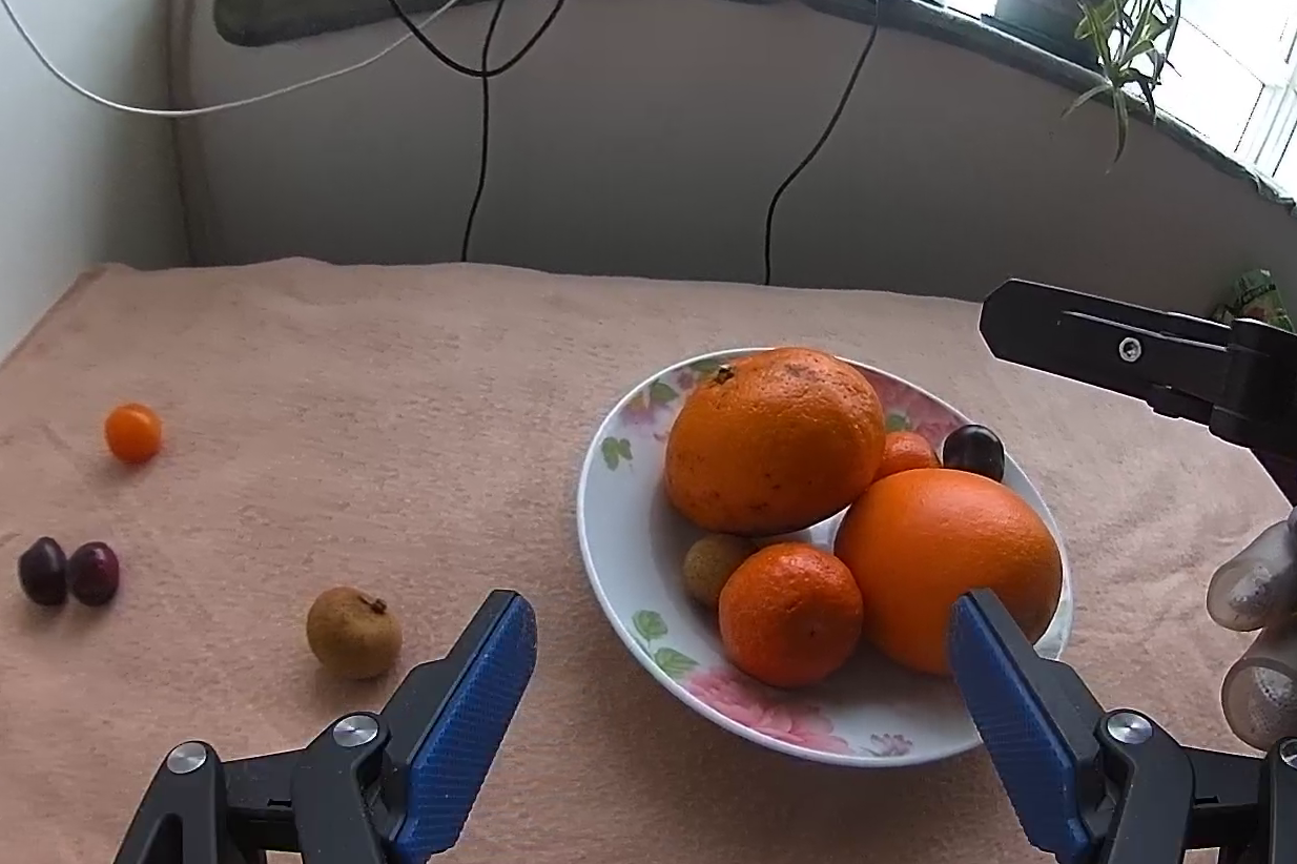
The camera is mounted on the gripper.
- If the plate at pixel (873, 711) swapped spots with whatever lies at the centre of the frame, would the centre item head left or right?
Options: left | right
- right
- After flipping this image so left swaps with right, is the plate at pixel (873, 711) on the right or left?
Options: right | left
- left
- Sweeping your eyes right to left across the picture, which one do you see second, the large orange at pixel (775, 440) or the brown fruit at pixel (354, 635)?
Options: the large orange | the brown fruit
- the brown fruit
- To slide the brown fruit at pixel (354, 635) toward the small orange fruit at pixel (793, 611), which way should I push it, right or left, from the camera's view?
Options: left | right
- right
